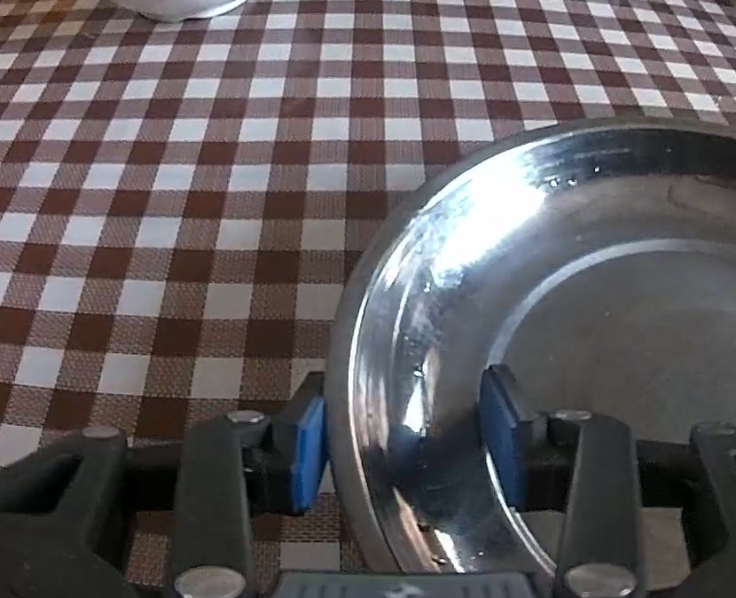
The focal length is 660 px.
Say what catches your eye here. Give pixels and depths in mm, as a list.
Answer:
- checked tablecloth (57, 181): 248 mm

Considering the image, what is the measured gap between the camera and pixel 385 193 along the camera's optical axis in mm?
247

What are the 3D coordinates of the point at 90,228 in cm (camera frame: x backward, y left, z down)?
(-23.4, 10.5, -2.5)

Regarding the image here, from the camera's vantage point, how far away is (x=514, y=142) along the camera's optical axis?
0.19 m

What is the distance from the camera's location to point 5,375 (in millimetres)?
193

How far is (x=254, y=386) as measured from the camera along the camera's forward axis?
0.20m

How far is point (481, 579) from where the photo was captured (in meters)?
0.06

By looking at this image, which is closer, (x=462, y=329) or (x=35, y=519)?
(x=35, y=519)

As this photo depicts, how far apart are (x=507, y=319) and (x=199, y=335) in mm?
96

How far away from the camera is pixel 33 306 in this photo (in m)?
0.21

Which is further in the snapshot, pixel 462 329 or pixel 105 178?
pixel 105 178

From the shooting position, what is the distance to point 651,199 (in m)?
0.20

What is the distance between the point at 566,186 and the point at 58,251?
0.590 ft

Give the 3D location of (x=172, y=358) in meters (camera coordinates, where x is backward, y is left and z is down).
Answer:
(-0.202, 0.061, 0.019)

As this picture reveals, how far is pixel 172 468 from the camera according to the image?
94mm

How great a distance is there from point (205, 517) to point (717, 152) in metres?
0.20

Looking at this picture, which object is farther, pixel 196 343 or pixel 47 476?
pixel 196 343

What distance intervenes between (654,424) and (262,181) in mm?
166
